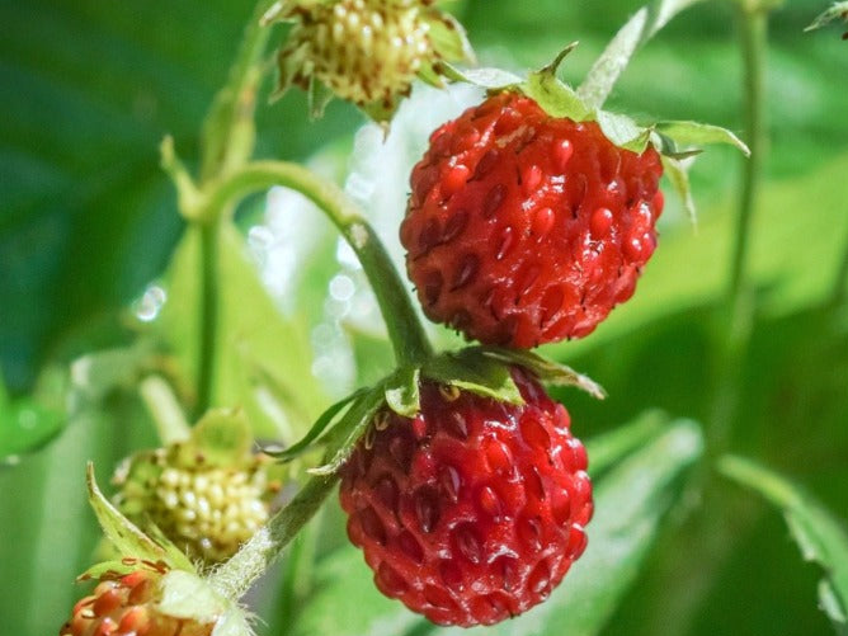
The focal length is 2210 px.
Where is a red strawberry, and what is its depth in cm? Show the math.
Pixel: (527, 224)
Opposite edges: (408, 254), (659, 191)
Span in pixels = √((659 - 408)² + (254 - 191)²) = 259 px
True span ≈ 1.2 cm
Distance = focal length · true span / span in pixels = 2210 · 1.2 / 259 = 10.2 cm
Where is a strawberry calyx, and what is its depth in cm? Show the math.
Pixel: (405, 394)
Opposite edges: (273, 455), (585, 376)
Span in pixels = √((585 - 273)² + (455 - 376)²) = 322 px
True span ≈ 1.4 cm
Distance = focal length · true span / span in pixels = 2210 · 1.4 / 322 = 9.6 cm
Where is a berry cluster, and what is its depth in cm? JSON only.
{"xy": [399, 438], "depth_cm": 9.7}
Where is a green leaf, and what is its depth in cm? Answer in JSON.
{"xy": [571, 604], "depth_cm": 12.2}
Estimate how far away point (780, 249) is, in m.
0.15
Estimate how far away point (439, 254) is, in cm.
9.9
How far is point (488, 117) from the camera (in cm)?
9.9
